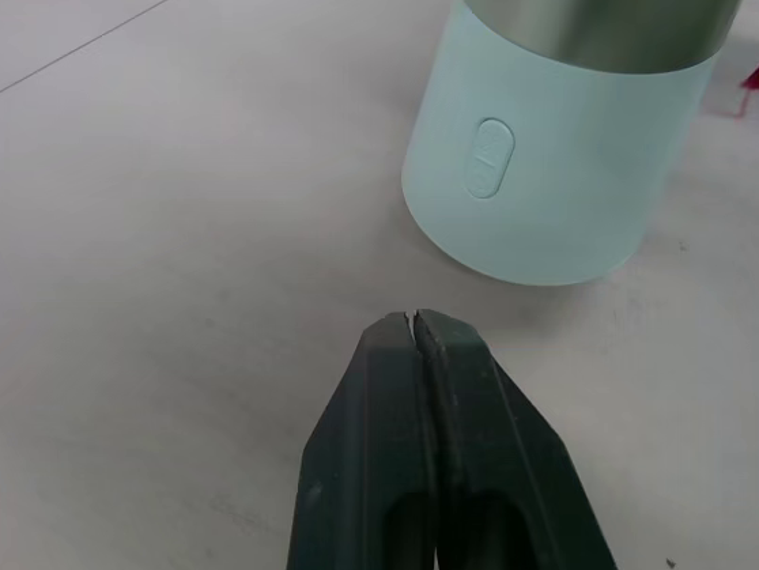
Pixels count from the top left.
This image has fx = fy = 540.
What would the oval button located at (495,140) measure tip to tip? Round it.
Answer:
2 cm
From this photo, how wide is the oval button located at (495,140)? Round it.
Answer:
1 cm
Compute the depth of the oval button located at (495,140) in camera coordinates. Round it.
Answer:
14 cm
